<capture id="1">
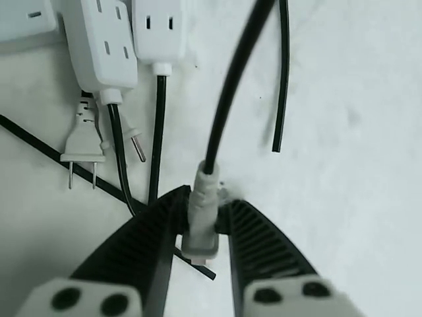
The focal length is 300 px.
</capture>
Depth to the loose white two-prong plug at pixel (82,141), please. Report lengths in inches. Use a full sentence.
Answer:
The camera sees the loose white two-prong plug at pixel (82,141) at a depth of 6.6 in.
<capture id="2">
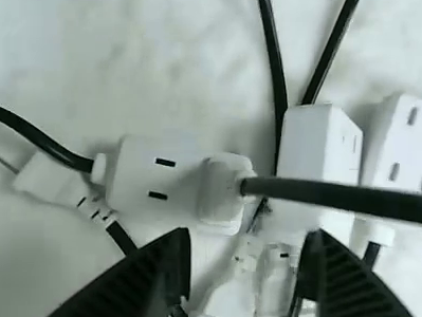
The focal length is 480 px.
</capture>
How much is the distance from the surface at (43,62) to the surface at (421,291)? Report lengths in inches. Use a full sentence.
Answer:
The vector from the surface at (43,62) to the surface at (421,291) has a length of 6.9 in.
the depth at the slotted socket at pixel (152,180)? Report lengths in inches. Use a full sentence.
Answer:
The z-distance from the camera to the slotted socket at pixel (152,180) is 6.9 in.
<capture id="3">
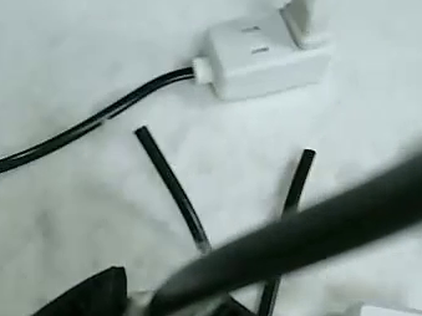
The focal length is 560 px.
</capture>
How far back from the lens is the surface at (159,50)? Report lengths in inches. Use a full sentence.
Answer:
The picture puts the surface at (159,50) at a depth of 10.5 in.
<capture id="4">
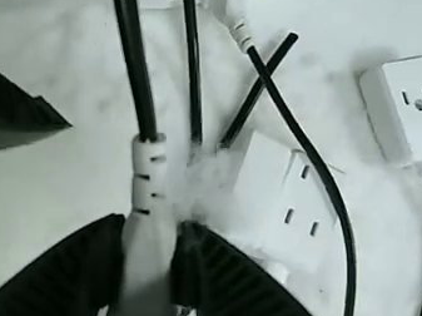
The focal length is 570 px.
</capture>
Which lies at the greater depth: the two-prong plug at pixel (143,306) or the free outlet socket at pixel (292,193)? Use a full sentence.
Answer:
For the two-prong plug at pixel (143,306) versus the free outlet socket at pixel (292,193), the deeper object is the free outlet socket.
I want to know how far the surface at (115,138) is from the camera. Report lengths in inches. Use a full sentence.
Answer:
The surface at (115,138) appears at a camera distance of 9.9 in.
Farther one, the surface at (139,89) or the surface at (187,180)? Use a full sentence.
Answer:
Depth comparison of the surface at (139,89) and the surface at (187,180): the farther is the surface at (187,180).
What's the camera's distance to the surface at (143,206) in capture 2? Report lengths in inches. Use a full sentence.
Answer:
The surface at (143,206) in capture 2 is at a depth of 7.0 in.
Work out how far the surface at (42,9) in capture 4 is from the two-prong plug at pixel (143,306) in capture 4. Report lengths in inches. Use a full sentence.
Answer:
The surface at (42,9) in capture 4 and the two-prong plug at pixel (143,306) in capture 4 sit about 7.4 in from each other.
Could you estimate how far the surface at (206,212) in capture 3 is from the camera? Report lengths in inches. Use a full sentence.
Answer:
From the lens, the surface at (206,212) in capture 3 is about 8.8 in away.
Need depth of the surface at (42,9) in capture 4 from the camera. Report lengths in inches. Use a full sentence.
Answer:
The estimated depth of the surface at (42,9) in capture 4 from the camera is 10.4 in.
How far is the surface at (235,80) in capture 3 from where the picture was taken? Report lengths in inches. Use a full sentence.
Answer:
The distance from the camera to the surface at (235,80) in capture 3 is 9.1 in.
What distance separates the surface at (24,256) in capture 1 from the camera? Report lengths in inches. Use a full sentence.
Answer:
Looking through the camera, the surface at (24,256) in capture 1 is about 7.2 in away.
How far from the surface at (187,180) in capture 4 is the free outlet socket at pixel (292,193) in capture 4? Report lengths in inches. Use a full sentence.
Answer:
The 3D distance between the free outlet socket at pixel (292,193) in capture 4 and the surface at (187,180) in capture 4 comes to 1.8 in.
